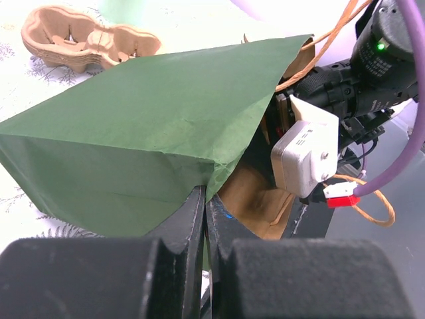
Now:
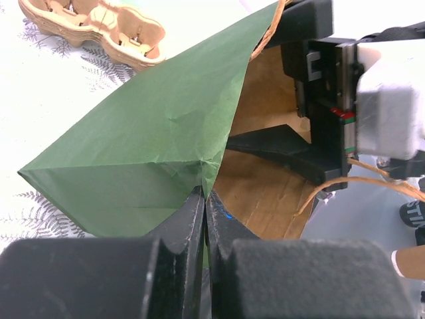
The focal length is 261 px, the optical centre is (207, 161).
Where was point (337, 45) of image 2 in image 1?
moved
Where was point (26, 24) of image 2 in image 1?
[33, 61]
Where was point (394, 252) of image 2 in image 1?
out of view
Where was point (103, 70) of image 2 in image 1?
hidden
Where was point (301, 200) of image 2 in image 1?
moved
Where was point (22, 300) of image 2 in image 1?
on the gripper
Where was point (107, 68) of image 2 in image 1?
hidden
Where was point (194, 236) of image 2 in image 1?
on the gripper
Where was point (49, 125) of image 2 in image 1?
hidden
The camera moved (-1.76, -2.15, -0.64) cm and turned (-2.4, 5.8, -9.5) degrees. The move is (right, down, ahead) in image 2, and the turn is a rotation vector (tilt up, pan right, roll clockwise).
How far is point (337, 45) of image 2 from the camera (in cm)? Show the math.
Match in image 1: it moved, so can't triangulate
Depth: about 16.8 cm
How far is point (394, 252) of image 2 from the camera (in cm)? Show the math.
Match in image 1: out of view, so can't triangulate
Depth: about 64.9 cm
